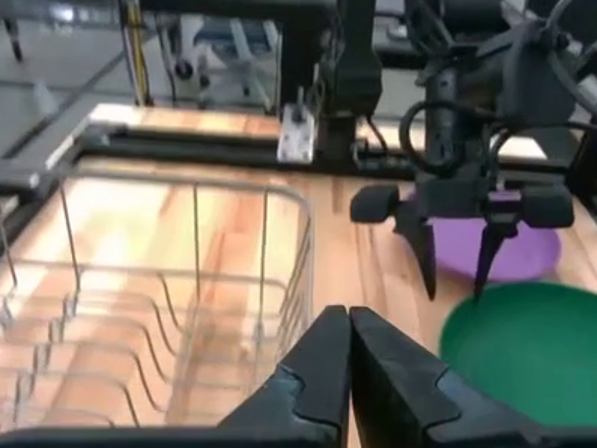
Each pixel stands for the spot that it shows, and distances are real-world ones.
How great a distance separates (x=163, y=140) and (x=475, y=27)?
482 mm

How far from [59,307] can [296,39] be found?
2.446 feet

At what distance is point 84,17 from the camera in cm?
314.9

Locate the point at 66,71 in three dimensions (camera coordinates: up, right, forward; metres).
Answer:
(0.987, -1.500, 3.193)

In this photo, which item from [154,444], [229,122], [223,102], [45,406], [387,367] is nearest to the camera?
[154,444]

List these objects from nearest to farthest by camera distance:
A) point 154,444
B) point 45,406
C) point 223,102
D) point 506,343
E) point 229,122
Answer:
point 154,444, point 45,406, point 506,343, point 229,122, point 223,102

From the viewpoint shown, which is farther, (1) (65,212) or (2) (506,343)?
(1) (65,212)

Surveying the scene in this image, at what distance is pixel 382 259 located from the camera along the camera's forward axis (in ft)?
1.834

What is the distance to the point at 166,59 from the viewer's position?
306.6 centimetres

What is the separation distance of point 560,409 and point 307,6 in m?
0.837

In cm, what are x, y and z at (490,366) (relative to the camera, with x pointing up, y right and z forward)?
(-13.0, 17.5, 43.6)

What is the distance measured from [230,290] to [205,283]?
2.9cm

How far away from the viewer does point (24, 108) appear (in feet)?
8.982

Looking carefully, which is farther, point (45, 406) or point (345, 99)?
point (345, 99)

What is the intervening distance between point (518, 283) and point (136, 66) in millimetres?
1014

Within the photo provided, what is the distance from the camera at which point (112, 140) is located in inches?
28.53

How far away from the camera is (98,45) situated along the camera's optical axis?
3618 millimetres

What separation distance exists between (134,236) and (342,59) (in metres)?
0.327

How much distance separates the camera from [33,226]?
1.845 ft

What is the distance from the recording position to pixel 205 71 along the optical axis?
3049 millimetres

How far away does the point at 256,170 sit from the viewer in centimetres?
69.8

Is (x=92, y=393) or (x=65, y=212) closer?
(x=92, y=393)

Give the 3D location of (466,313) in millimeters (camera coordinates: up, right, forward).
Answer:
(-86, 162, 462)
